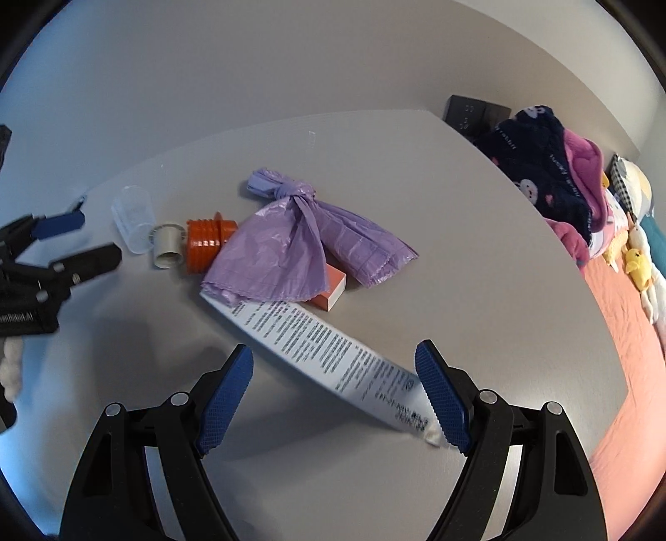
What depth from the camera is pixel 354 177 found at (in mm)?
230

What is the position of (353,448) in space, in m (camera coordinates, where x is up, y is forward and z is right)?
(-0.092, 0.117, 0.011)

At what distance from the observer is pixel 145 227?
0.16m

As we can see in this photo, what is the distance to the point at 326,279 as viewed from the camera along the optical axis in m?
0.13

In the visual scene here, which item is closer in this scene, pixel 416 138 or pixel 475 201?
pixel 475 201

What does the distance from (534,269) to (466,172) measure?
0.14 meters

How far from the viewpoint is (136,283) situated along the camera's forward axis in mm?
165

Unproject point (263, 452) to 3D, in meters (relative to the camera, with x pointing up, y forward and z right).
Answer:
(-0.096, 0.114, -0.039)

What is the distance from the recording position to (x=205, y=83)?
21.7cm

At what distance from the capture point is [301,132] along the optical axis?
27.9 centimetres

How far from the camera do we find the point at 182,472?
4.1 centimetres

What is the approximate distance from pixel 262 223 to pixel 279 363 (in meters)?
0.09

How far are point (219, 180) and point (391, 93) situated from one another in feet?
0.94

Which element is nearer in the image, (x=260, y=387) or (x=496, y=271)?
(x=260, y=387)

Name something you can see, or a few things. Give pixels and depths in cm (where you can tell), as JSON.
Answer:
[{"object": "orange box", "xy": [334, 289]}, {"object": "cup", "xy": [133, 218], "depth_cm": 16.2}, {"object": "long white printed carton", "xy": [325, 345], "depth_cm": 12.0}, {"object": "dark wall socket", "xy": [474, 112], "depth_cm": 35.0}, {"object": "bag", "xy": [299, 245], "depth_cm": 15.0}]

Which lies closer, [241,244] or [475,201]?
[241,244]

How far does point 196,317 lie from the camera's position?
0.15 meters

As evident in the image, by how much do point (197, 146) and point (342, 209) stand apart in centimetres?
23.6
